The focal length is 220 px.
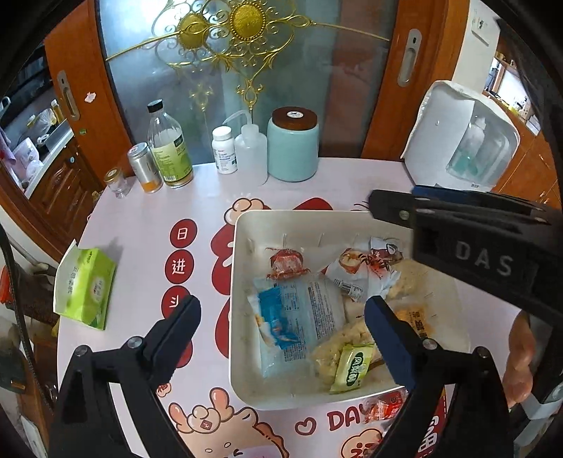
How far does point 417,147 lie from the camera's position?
40.9cm

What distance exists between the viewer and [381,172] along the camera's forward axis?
485 mm

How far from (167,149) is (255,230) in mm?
238

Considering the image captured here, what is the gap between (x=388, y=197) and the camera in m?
0.108

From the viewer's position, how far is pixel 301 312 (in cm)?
26.9

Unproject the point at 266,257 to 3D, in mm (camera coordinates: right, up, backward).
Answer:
(-22, -30, -346)

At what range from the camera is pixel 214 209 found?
0.402 meters

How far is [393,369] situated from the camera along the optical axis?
2.72 inches

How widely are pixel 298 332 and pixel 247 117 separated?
1.417 feet

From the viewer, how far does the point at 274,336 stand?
0.805 ft

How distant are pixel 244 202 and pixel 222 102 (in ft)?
0.770

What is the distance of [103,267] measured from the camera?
28.3 centimetres

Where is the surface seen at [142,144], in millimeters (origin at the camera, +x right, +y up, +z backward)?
(-286, 195, -352)

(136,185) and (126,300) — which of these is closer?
(126,300)

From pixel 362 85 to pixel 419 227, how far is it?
1.600ft

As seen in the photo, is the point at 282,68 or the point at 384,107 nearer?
the point at 282,68

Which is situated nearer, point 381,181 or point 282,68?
point 282,68

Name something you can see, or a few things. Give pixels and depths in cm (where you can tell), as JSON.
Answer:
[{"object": "white-and-orange wrapper", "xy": [355, 271], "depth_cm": 28.1}, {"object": "green tissue pack", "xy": [84, 285]}, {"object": "clear-and-blue biscuit packet", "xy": [299, 317]}, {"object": "cream rectangular plastic bin", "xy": [234, 282], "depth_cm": 23.8}, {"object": "little green sachet", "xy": [352, 366], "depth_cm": 20.2}, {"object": "small red-wrapped sweet", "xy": [287, 262], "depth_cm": 29.1}]
